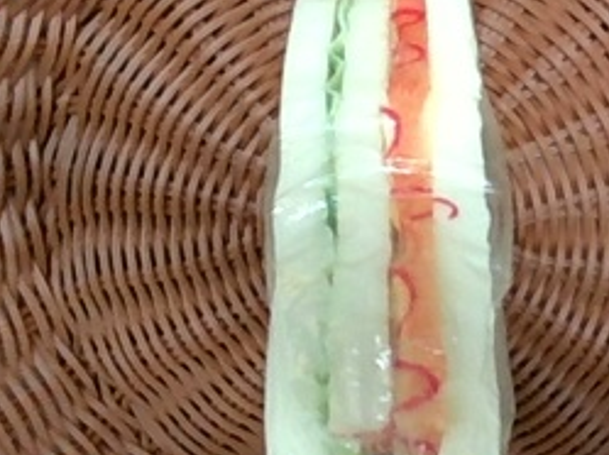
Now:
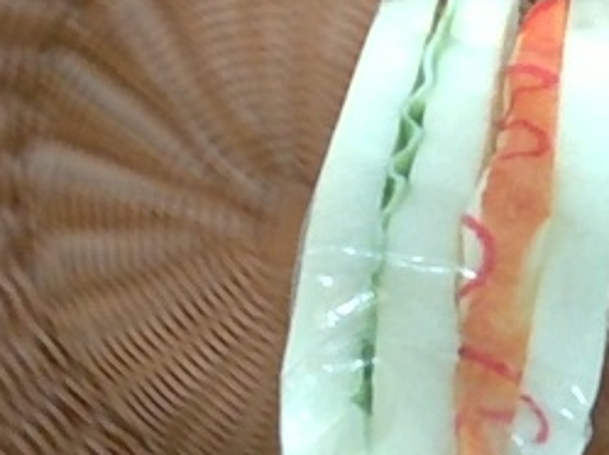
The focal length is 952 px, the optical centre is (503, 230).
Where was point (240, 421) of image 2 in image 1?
hidden
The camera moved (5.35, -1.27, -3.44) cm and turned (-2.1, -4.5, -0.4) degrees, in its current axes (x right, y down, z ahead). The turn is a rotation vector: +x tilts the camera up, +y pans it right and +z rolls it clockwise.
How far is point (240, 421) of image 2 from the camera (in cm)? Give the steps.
Match in image 1: hidden, so can't triangulate
Depth ≈ 35.3 cm
